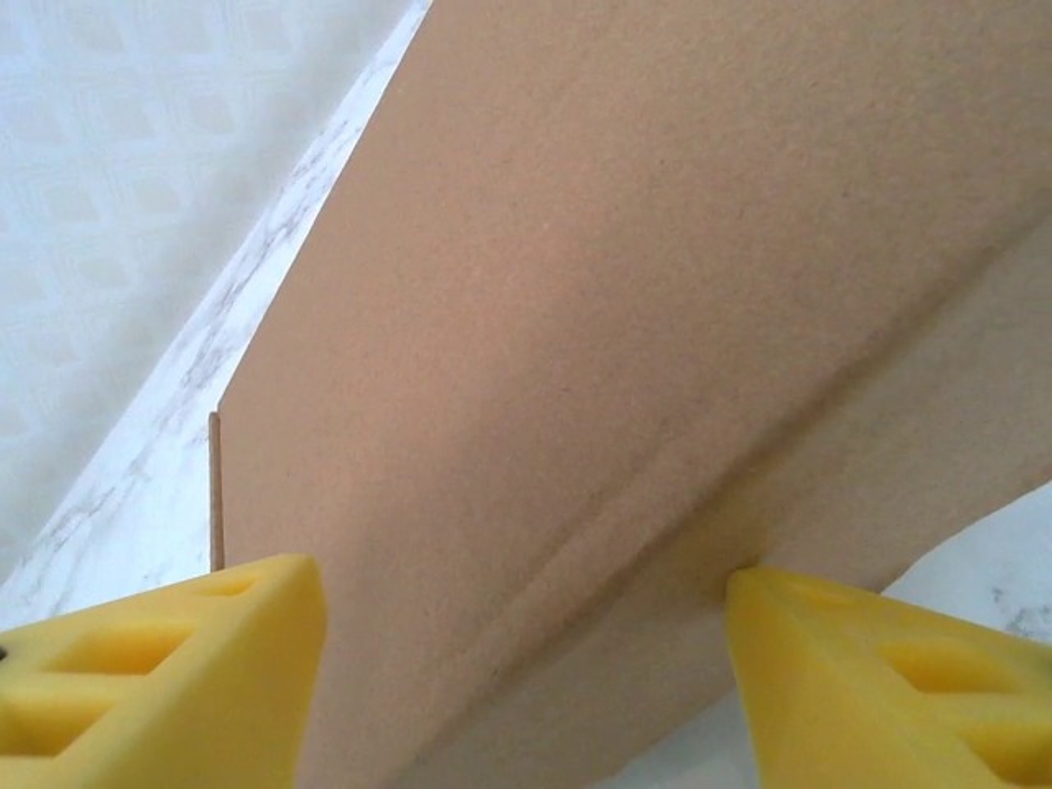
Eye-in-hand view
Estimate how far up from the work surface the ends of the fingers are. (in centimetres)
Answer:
7.6
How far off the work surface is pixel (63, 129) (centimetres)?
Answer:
10.9
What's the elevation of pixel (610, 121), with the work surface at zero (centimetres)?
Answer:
8.9
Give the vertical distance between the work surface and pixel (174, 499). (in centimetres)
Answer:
0.0
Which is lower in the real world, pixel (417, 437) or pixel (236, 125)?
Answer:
pixel (236, 125)
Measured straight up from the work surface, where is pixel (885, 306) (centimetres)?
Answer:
9.1
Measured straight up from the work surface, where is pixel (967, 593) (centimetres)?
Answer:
0.0
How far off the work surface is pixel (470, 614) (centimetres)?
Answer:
7.6
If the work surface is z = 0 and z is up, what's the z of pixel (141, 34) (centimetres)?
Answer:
10.3
